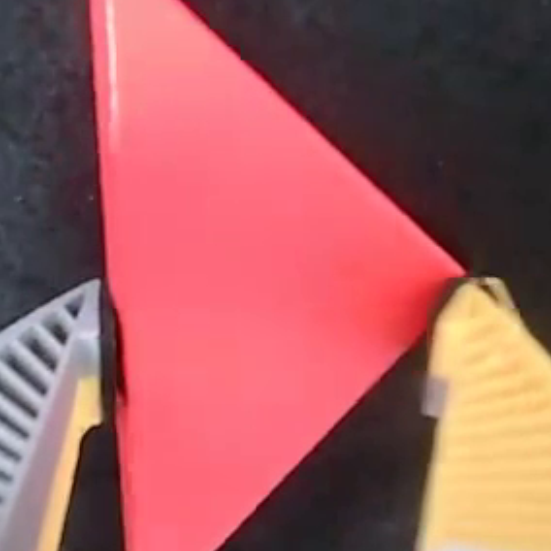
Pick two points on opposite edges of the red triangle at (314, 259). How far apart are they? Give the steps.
Physical span ≈ 4.2 cm
Edge pixels: (109, 274), (444, 251)
Apparent span = √((444 - 109)² + (274 - 251)²) = 336 px
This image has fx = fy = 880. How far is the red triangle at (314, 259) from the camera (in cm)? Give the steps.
Distance from the camera = focal length · physical span / apparent span = 880 · 4.2 / 336 = 11.0 cm
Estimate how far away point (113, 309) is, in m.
0.11
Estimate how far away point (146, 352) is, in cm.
11.3
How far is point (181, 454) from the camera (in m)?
0.12
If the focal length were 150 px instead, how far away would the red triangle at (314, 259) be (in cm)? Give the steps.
Distance from the camera = focal length · physical span / apparent span = 150 · 4.2 / 336 = 1.9 cm
